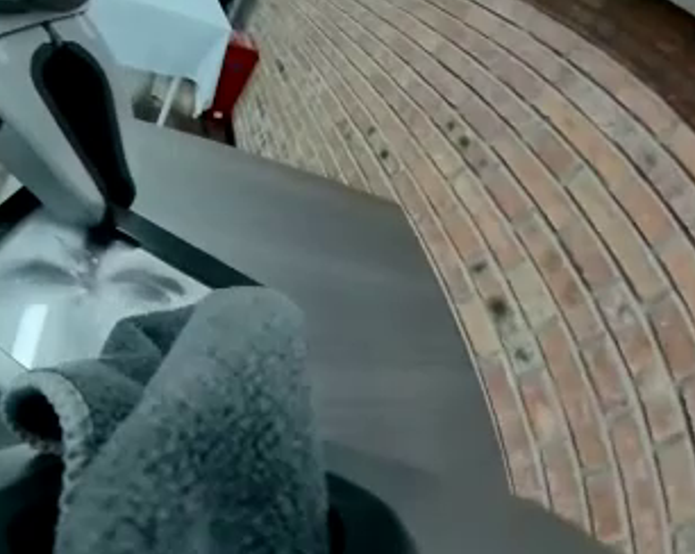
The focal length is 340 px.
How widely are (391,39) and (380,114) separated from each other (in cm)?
26.8

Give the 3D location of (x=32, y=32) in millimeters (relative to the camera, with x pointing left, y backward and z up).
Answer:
(126, -86, 113)

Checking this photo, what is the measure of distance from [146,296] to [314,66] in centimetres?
149.4

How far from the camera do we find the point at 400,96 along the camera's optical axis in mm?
980

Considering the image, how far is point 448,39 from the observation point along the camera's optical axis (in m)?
0.867

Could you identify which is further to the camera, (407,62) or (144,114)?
(144,114)

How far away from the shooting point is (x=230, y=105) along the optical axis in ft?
6.498

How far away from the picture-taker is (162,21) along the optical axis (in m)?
0.975

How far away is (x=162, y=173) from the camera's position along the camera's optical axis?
0.459m

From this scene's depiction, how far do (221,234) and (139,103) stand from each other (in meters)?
1.871

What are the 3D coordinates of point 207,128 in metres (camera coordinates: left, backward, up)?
(0.824, -1.942, 0.963)

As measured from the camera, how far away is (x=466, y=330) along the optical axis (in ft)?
2.475

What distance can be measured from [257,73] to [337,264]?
5.701 ft

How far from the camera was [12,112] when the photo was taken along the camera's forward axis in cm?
8.2

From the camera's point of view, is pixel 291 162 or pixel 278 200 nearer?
pixel 278 200

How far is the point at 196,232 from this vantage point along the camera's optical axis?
17.34 inches

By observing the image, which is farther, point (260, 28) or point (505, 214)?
point (260, 28)
